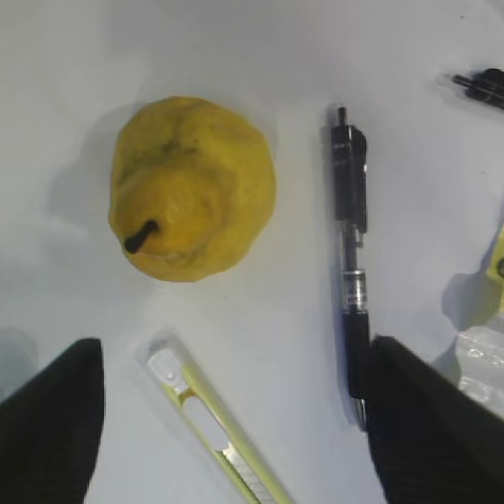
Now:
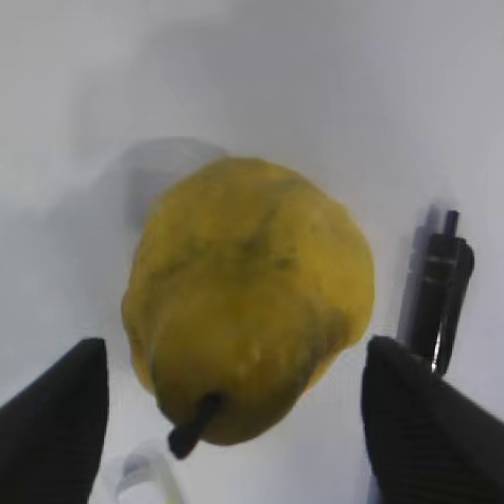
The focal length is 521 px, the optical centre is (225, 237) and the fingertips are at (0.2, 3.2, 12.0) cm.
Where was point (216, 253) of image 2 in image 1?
[149, 156]
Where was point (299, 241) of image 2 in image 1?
[200, 135]
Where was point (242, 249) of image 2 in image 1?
[164, 150]
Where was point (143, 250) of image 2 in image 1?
[113, 177]
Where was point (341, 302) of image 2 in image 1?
[240, 174]
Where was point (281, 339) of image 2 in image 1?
[193, 195]
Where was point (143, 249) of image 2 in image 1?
[112, 176]
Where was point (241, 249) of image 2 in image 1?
[163, 150]
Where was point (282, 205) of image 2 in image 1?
[187, 115]
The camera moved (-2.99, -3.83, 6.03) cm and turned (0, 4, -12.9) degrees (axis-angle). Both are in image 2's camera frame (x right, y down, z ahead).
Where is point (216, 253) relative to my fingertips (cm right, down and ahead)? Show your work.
In image 1: (149, 156)
Lens distortion: small
Without the rotation = (149, 156) rotated by (0, -4, 12.9) degrees = (132, 136)
Parallax in y = 136 - 253 = -117 px
Pixels from centre = 136 - 237 = -101 px
Depth = (focal length * move down - pixels from centre * move ahead) / parallax = (521 * (-3.83) - (-101) * 6.03) / (-117) = (-1995.43 - (-609.03)) / (-117) = -1386.4 / (-117) = 11.8 cm
Right of the camera = (x - centre x) * depth / focal length = (216 - 225) * 11.8 / 521 = -0.2 cm
Down from the camera = (y - centre y) * depth / focal length = (253 - 237) * 11.8 / 521 = 0.4 cm
From the fingertips = (right, down, depth) - fingertips = (-0.2, 0.4, 11.8) - (0.2, 3.2, 12.0) = (-0.4, -2.8, -0.2) cm
Between the fingers? no
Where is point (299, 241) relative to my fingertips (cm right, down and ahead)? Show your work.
In image 1: (200, 135)
Lens distortion: small
Without the rotation = (200, 135) rotated by (0, -4, 12.9) degrees = (187, 127)
Parallax in y = 127 - 241 = -114 px
Pixels from centre = 127 - 237 = -110 px
Depth = (focal length * move down - pixels from centre * move ahead) / parallax = (521 * (-3.83) - (-110) * 6.03) / (-114) = (-1995.43 - (-663.3)) / (-114) = -1332.13 / (-114) = 11.7 cm
Right of the camera = (x - centre x) * depth / focal length = (299 - 225) * 11.7 / 521 = 1.7 cm
Down from the camera = (y - centre y) * depth / focal length = (241 - 237) * 11.7 / 521 = 0.1 cm
From the fingertips = (right, down, depth) - fingertips = (1.7, 0.1, 11.7) - (0.2, 3.2, 12.0) = (1.5, -3.1, -0.3) cm
Between the fingers? no
